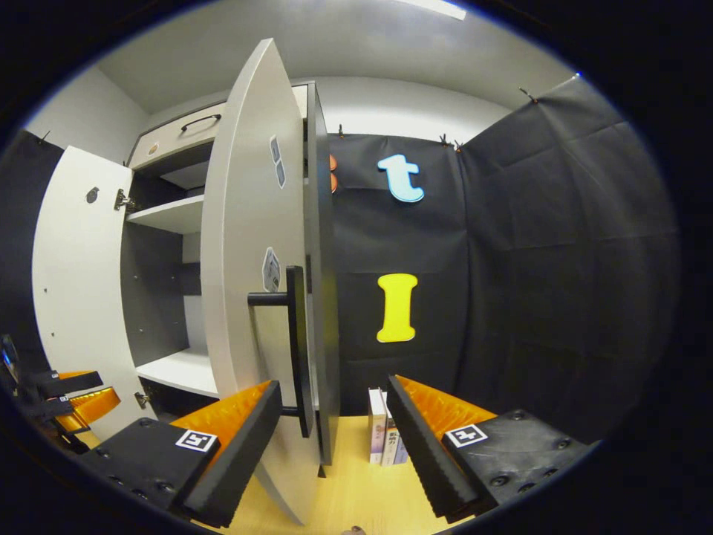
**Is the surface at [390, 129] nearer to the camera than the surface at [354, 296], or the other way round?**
The nearer one is the surface at [354, 296].

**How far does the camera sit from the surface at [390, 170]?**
The camera is 0.998 m from the surface at [390, 170].

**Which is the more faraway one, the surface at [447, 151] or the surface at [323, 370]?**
The surface at [447, 151] is more distant.

